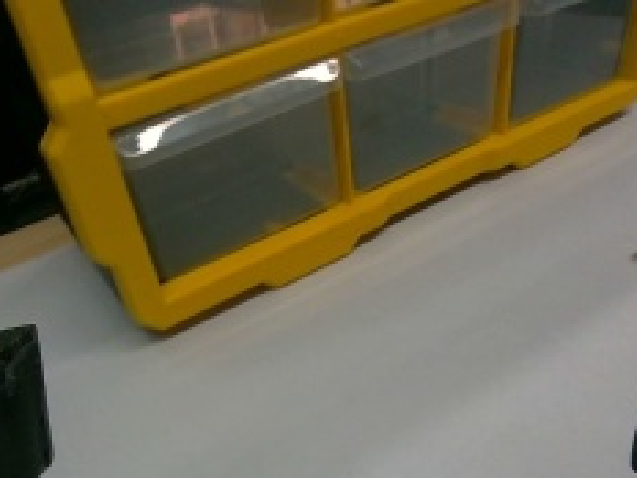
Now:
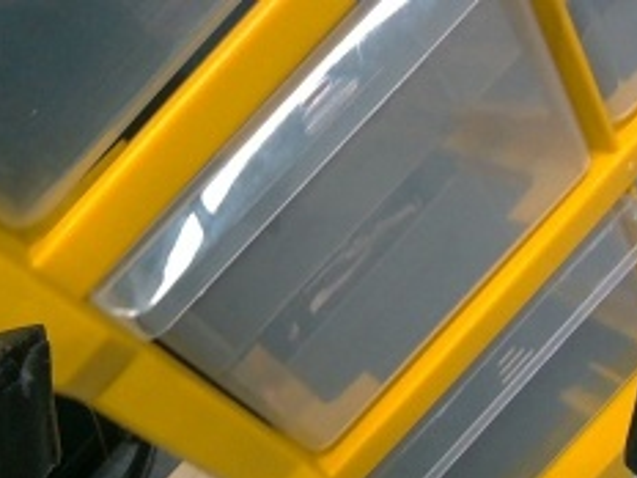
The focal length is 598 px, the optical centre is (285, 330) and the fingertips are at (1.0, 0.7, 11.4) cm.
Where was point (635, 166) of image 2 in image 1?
[341, 38]
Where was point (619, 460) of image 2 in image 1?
[280, 258]
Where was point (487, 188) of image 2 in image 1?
out of view
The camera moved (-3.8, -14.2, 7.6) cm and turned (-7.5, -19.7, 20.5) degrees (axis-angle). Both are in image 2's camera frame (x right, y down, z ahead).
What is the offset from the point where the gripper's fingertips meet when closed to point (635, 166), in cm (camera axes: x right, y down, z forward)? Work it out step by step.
Match in image 1: (341, 38)
Lens distortion: small
With the camera's turn undone = (341, 38) rotated by (7.5, 19.7, -20.5) degrees = (430, -130)
Disparity in y = -130 - 166 = -296 px
Pixels from centre = -130 - 330 = -460 px
Depth = (focal length * move down - pixels from centre * move ahead) / disparity = (598 * (-14.2) - (-460) * 7.6) / (-296) = (-8491.6 - (-3496)) / (-296) = -4995.6 / (-296) = 16.9 cm
Right of the camera = (x - centre x) * depth / focal length = (635 - 285) * 16.9 / 598 = 9.9 cm
Down from the camera = (y - centre y) * depth / focal length = (166 - 330) * 16.9 / 598 = -4.6 cm
Offset = (right, down, depth) - fingertips = (9.9, -4.6, 16.9) - (1.0, 0.7, 11.4) = (8.9, -5.3, 5.5) cm
If I closed now, would that point be between the fingertips? no
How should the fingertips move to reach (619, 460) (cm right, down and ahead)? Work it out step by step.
Match in image 1: (280, 258)
Lens distortion: small
With the camera's turn undone = (280, 258) rotated by (7.5, 19.7, -20.5) degrees = (449, 140)
Disparity in y = 140 - 460 = -320 px
Pixels from centre = 140 - 330 = -190 px
Depth = (focal length * move down - pixels from centre * move ahead) / disparity = (598 * (-14.2) - (-190) * 7.6) / (-320) = (-8491.6 - (-1444)) / (-320) = -7047.6 / (-320) = 22.0 cm
Right of the camera = (x - centre x) * depth / focal length = (619 - 285) * 22.0 / 598 = 12.3 cm
Down from the camera = (y - centre y) * depth / focal length = (460 - 330) * 22.0 / 598 = 4.8 cm
Offset = (right, down, depth) - fingertips = (12.3, 4.8, 22.0) - (1.0, 0.7, 11.4) = (11.3, 4.1, 10.6) cm
If I closed now, would that point be between the fingertips? no
